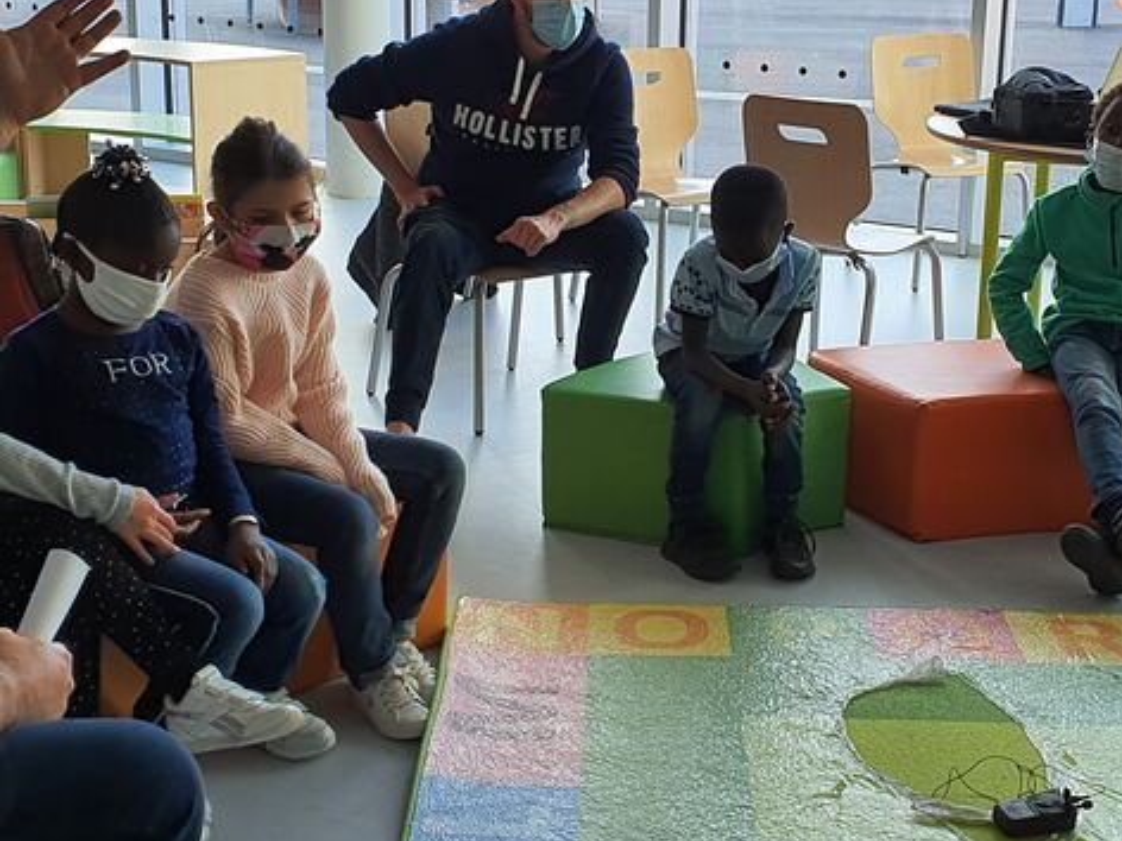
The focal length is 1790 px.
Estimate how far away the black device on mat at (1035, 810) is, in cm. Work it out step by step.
Edge pixels: (991, 824), (1092, 805)
Real size ≈ 15.0 cm
Size in pixels = √((1092 − 991)² + (824 − 805)²) = 103 px
Distance = focal length × real size / size in pixels = 1790 × 15.0 / 103 = 260.7 cm
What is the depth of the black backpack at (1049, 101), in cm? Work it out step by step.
Edge pixels: (989, 106), (1094, 106)
Real size ≈ 26.6 cm
Size in pixels = 1094 − 989 = 105 px
Distance = focal length × real size / size in pixels = 1790 × 26.6 / 105 = 453.5 cm
